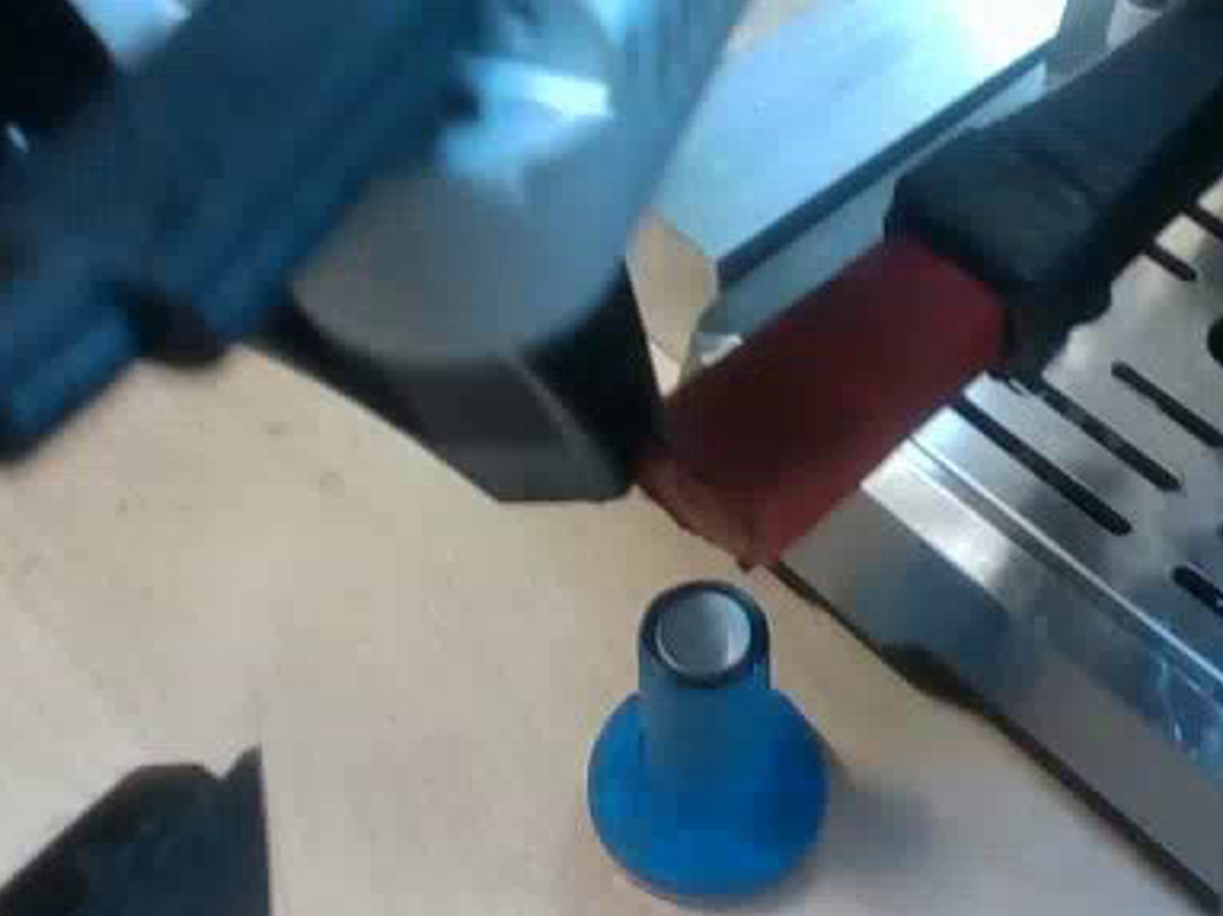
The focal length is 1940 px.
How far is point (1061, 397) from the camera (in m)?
0.41
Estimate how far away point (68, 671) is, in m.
0.44
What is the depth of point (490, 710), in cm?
43.3
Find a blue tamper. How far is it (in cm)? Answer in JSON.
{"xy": [710, 767], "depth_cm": 38.0}
